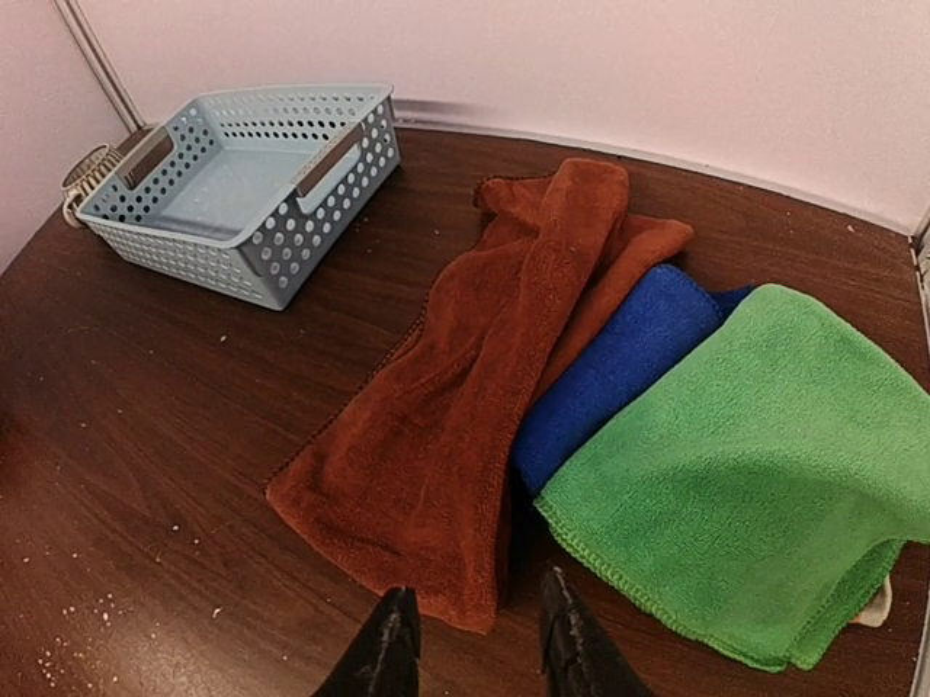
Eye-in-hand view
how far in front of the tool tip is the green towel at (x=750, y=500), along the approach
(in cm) 6.6 centimeters
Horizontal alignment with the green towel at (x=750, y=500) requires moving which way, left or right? right
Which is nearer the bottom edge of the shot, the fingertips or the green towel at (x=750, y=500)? the fingertips
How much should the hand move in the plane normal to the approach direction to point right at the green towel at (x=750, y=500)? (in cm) right by 10.8 centimeters, down by 3.6 centimeters
